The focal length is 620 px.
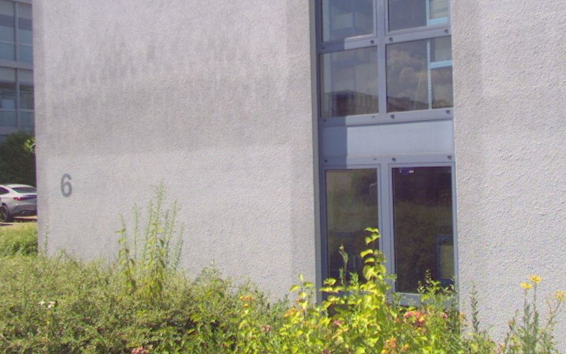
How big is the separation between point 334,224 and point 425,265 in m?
2.46

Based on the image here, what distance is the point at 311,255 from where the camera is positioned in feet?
26.7

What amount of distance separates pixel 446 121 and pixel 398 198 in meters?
1.12

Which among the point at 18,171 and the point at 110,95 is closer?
the point at 110,95

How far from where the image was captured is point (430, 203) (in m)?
11.0

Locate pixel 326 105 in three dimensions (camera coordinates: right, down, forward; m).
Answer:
(0.60, -0.96, 8.47)

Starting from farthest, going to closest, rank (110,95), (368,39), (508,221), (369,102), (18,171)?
(18,171) → (110,95) → (369,102) → (368,39) → (508,221)

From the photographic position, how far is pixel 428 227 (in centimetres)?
1150

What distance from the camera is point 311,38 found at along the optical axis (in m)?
8.12

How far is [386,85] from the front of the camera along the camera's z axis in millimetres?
7720

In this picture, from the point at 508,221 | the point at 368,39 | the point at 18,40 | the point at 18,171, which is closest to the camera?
the point at 508,221

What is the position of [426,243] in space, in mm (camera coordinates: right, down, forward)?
(2568, 1157, 11038)

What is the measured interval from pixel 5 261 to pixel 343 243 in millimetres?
4449

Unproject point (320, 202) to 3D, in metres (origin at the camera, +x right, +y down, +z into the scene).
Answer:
(0.50, 0.32, 8.20)

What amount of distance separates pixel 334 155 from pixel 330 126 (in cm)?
38

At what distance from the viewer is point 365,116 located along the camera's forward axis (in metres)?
7.90

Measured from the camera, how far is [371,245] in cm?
1022

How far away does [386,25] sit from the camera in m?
7.73

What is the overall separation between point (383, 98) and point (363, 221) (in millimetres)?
1744

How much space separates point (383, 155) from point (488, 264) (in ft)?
5.93

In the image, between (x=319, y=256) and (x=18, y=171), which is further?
(x=18, y=171)

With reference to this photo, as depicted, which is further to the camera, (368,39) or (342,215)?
(342,215)

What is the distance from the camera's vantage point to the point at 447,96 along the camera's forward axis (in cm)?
753
